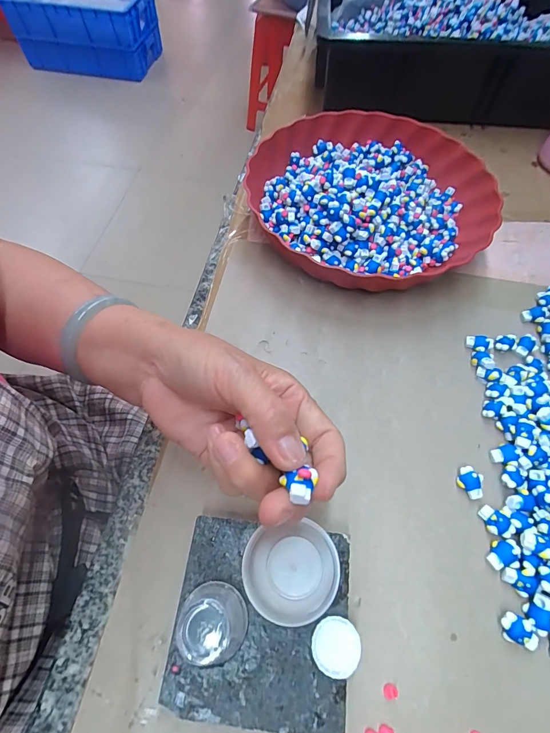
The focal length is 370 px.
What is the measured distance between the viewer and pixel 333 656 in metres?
0.200

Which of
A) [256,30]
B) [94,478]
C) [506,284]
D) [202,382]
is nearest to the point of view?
[202,382]

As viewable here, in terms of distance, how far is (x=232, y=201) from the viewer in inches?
16.53

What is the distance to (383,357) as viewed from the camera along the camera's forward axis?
320 mm

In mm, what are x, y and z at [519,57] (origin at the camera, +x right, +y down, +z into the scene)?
(300, -379, 449)

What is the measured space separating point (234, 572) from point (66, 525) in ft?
0.468

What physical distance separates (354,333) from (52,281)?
0.248m

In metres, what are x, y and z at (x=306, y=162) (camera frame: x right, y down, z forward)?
(0.036, -0.230, 0.414)

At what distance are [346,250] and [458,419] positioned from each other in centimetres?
17.8

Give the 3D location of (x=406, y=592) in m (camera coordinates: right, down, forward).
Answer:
(0.083, 0.143, 0.232)

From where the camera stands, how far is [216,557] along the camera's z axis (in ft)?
0.741

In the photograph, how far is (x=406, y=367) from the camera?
12.57 inches

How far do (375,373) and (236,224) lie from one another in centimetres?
22.7

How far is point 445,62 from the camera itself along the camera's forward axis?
1.396ft

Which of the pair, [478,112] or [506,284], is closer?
[506,284]

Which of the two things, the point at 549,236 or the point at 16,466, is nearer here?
the point at 16,466

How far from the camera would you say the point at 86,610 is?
0.231 metres

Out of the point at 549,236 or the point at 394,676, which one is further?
the point at 549,236

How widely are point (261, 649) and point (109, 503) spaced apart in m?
0.176

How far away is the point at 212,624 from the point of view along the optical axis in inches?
7.00

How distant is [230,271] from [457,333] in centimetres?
22.2

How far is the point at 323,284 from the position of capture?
0.361 m

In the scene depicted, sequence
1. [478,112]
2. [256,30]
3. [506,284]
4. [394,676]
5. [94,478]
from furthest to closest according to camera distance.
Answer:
[256,30]
[478,112]
[506,284]
[94,478]
[394,676]
